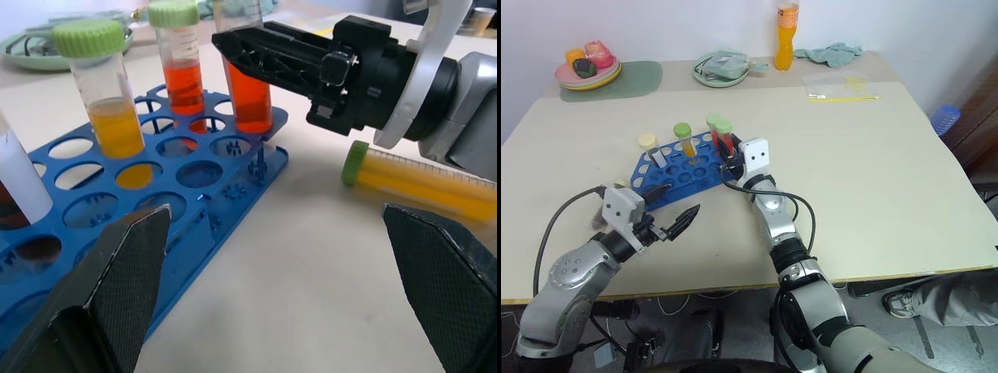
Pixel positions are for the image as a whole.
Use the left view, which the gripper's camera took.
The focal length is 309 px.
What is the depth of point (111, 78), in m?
0.168
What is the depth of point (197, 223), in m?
0.162
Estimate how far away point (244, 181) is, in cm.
22.9
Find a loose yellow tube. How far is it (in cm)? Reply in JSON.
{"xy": [420, 182], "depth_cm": 21.4}
